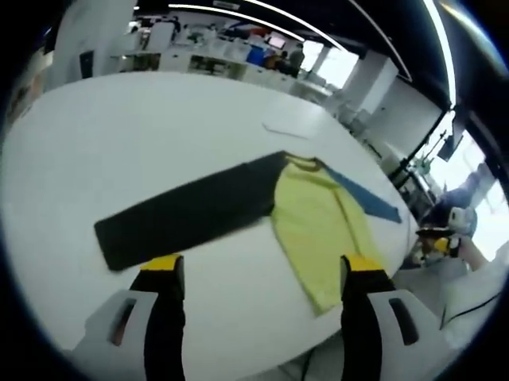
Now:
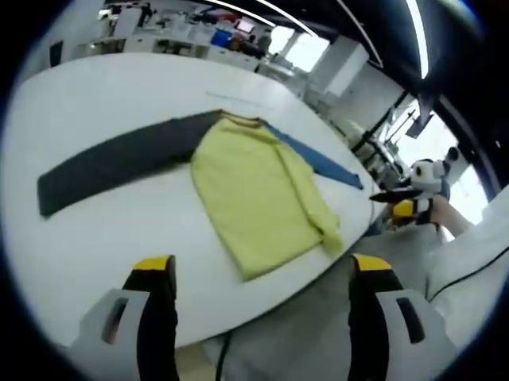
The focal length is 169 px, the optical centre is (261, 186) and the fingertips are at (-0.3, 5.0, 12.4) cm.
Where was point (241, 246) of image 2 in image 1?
[315, 287]
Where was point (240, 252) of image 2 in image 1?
[315, 292]
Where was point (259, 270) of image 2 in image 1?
[329, 305]
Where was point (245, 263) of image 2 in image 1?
[319, 302]
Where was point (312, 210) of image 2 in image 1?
[365, 253]
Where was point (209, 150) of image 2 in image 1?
[283, 200]
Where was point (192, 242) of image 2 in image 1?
[278, 289]
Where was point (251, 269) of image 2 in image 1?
[324, 306]
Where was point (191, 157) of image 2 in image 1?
[270, 210]
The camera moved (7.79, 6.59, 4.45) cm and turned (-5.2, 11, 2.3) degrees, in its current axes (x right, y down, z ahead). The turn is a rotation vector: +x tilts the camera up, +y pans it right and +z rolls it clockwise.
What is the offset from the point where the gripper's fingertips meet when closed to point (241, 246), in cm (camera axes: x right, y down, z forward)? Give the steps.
In image 1: (315, 287)
Lens distortion: too large to triangulate
Estimated depth: about 21.2 cm
Right of the camera: about -2.7 cm
Down from the camera: about 8.0 cm
From the fingertips = (right, down, depth) - fingertips = (-2.7, 8.0, 21.2) - (-0.3, 5.0, 12.4) = (-2.4, 3.0, 8.8) cm
Would the fingertips close on that exact spot? no
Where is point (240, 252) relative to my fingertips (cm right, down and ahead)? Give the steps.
In image 1: (315, 292)
Lens distortion: too large to triangulate
Estimated depth: about 20.7 cm
Right of the camera: about -2.7 cm
Down from the camera: about 8.5 cm
From the fingertips = (right, down, depth) - fingertips = (-2.7, 8.5, 20.7) - (-0.3, 5.0, 12.4) = (-2.4, 3.5, 8.3) cm
Would the fingertips close on that exact spot? no
